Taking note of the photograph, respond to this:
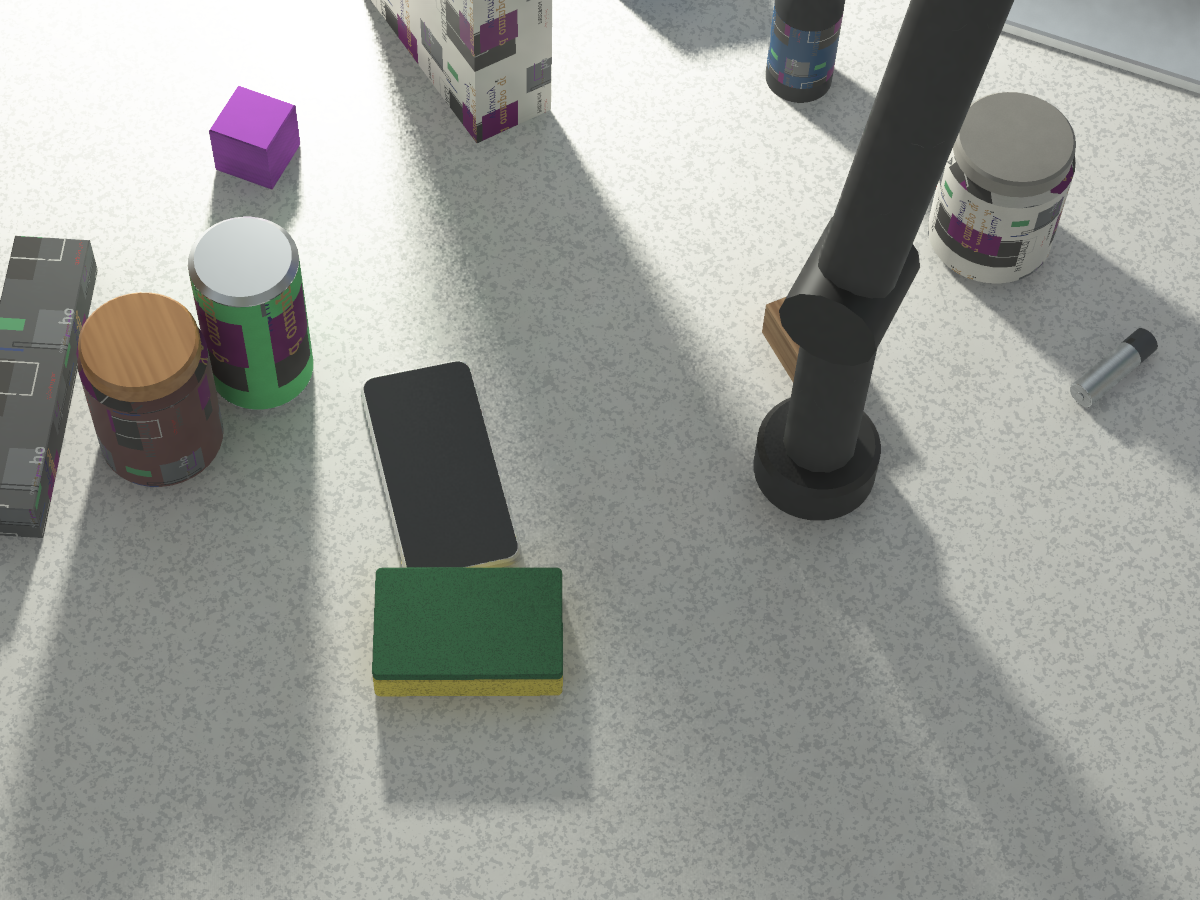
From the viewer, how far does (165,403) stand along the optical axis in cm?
140.3

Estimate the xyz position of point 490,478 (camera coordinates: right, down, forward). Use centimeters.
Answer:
(-6.8, 1.8, 148.0)

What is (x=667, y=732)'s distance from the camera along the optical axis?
1402 millimetres

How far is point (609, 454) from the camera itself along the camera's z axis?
4.925ft

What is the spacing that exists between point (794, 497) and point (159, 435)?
0.384 metres

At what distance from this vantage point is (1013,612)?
4.757 feet

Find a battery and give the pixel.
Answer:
(1113,367)

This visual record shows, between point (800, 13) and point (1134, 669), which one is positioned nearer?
point (1134, 669)

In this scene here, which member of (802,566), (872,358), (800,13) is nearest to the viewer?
(872,358)

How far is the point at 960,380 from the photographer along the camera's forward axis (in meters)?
1.537

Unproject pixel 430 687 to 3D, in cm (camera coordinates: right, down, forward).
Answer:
(-9.9, 13.9, 139.9)

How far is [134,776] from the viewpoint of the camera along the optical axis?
1379mm

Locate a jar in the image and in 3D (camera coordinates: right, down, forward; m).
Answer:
(150, 389), at (-0.261, -0.035, 1.388)

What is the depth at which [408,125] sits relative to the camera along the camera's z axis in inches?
64.35

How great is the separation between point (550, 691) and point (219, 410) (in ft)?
0.897

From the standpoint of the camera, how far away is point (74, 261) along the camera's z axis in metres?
1.526

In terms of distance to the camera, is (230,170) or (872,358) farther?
(230,170)

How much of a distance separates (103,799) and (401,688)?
181mm

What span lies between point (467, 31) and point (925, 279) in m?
0.340
